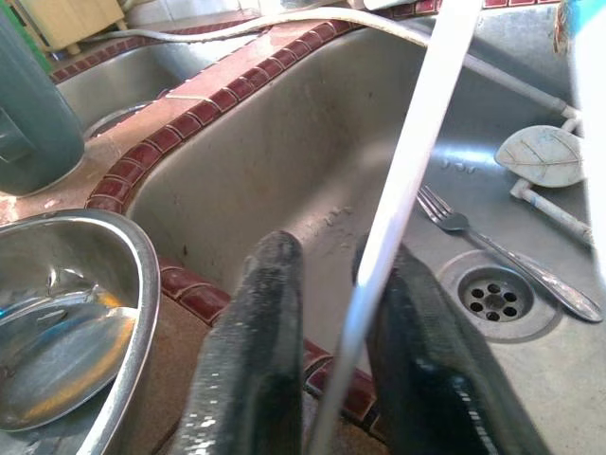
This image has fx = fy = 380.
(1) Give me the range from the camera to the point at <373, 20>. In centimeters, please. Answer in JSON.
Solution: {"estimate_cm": 35.4}
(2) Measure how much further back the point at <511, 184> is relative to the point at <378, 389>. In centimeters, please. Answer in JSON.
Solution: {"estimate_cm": 27.9}
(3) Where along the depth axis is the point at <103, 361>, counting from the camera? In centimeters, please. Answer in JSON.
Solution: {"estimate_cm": 12.0}
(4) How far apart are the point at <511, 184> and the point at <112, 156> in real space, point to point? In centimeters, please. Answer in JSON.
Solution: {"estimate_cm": 34.0}
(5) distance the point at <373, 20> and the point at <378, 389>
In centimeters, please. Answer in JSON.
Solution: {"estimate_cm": 35.8}
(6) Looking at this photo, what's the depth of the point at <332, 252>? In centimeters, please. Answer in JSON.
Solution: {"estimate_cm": 36.4}
